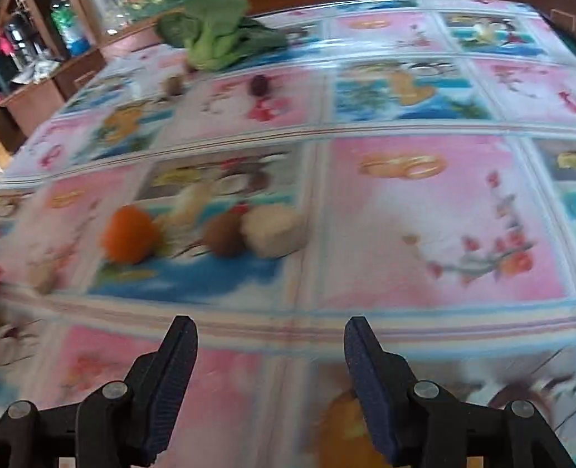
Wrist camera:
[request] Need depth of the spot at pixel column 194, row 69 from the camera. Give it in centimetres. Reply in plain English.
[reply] About 37.9 cm from the camera.
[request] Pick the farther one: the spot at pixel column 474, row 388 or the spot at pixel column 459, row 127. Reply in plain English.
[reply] the spot at pixel column 459, row 127
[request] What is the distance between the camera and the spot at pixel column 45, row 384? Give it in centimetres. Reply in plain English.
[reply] Its depth is about 14.0 cm.
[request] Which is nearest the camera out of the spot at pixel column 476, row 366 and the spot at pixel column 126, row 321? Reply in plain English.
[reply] The spot at pixel column 476, row 366.
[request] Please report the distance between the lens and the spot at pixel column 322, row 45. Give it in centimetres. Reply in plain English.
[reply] Maybe 35.1 cm.
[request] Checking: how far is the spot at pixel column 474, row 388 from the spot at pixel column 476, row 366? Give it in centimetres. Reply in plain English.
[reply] Around 0.9 cm, point to point.
